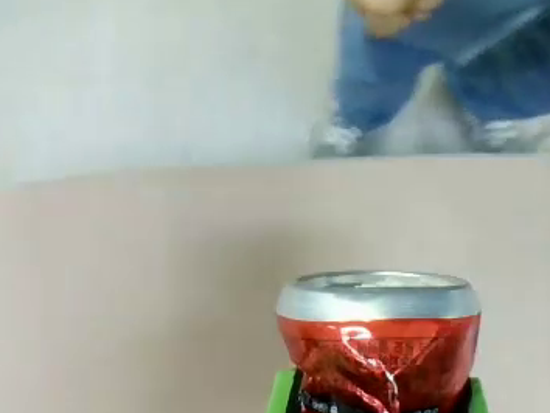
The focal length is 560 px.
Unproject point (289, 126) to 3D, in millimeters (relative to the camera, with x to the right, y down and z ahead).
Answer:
(26, -151, 1051)

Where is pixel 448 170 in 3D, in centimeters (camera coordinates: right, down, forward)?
(8.1, -1.8, 25.5)

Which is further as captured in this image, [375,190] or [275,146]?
[275,146]

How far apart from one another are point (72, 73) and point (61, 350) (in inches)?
36.69

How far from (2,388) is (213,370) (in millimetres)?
107

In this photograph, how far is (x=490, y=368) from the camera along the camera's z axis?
247mm

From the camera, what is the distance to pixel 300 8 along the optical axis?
42.83 inches

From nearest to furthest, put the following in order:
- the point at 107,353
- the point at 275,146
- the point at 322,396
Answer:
the point at 322,396 → the point at 107,353 → the point at 275,146

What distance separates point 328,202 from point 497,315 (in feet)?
0.320

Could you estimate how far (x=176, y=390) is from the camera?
24.4 cm

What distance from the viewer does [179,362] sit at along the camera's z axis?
24.6 cm

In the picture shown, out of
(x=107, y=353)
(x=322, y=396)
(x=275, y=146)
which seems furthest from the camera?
(x=275, y=146)

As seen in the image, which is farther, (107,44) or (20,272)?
(107,44)

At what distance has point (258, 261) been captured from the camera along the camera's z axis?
25.1cm

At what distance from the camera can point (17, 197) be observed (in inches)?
9.96

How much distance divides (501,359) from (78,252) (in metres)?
0.207

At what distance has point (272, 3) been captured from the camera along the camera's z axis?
1088 millimetres

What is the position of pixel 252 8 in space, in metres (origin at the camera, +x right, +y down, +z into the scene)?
(-0.051, -0.398, 1.086)

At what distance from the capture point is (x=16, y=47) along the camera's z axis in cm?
107.0

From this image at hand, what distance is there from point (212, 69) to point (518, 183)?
0.881m

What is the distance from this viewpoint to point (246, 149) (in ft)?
3.419

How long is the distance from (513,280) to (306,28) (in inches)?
36.11

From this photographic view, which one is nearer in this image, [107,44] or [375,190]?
[375,190]
